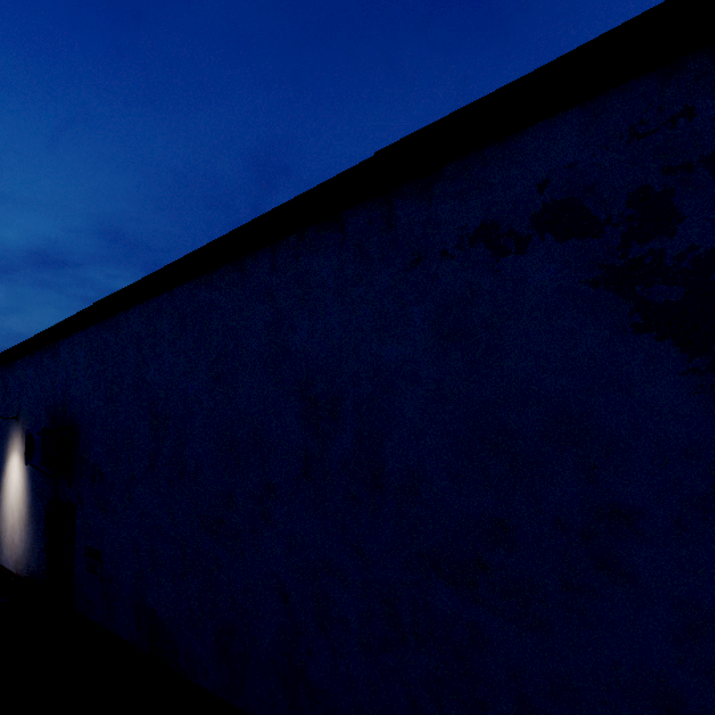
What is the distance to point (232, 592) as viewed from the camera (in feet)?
12.6

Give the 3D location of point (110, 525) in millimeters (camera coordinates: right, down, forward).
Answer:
(-3186, 2166, 5361)

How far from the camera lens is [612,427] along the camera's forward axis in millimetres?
2186

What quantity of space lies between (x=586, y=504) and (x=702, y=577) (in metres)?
0.49

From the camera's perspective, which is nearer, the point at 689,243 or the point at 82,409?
the point at 689,243

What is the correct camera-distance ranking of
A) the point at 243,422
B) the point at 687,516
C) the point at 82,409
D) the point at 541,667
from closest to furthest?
1. the point at 687,516
2. the point at 541,667
3. the point at 243,422
4. the point at 82,409

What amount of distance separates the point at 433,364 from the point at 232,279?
2336 millimetres

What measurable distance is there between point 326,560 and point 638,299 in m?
2.64

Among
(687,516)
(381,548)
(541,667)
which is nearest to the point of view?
(687,516)

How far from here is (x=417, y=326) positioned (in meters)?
2.87

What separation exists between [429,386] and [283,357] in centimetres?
140

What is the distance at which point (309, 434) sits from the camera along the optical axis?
133 inches

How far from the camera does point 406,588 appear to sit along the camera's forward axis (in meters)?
2.81

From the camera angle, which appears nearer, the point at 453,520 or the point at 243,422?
the point at 453,520

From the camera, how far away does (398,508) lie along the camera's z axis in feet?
9.43

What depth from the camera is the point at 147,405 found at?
4.98 metres

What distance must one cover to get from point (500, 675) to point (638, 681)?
26.6 inches

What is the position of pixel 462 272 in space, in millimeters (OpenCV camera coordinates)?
(652, -537, 2696)

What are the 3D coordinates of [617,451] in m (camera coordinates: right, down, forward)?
(1.27, 0.46, 2.17)

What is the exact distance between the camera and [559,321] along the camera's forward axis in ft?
7.72

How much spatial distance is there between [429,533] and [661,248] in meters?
2.02

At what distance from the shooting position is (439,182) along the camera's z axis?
282cm
